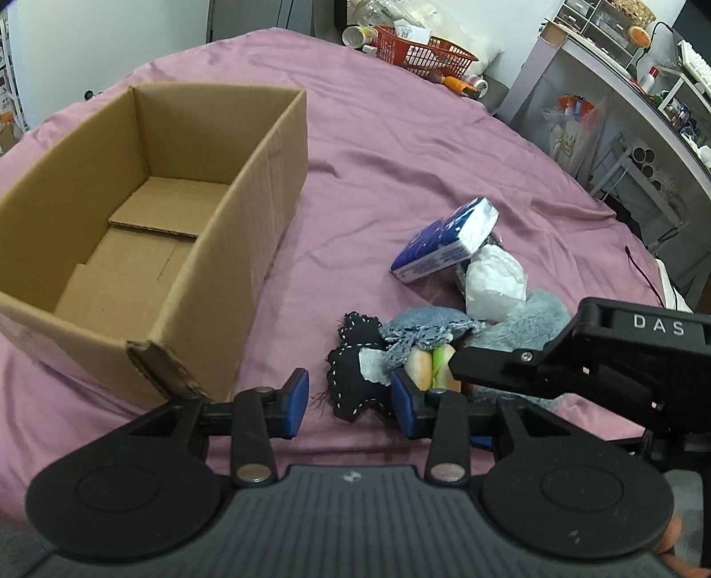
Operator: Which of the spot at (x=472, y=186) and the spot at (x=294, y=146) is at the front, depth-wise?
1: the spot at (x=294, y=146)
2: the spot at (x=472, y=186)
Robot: 1: the spot at (x=294, y=146)
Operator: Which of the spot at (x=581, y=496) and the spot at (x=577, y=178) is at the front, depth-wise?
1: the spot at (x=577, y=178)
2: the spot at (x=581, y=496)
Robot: 2: the spot at (x=581, y=496)
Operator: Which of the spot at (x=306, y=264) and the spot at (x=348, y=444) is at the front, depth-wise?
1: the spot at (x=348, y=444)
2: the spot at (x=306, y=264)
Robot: 1: the spot at (x=348, y=444)
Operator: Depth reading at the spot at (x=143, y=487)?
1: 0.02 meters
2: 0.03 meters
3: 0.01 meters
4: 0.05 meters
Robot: 4: 0.05 meters
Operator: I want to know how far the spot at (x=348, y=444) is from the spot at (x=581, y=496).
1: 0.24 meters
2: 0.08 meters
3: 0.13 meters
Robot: 3: 0.13 meters
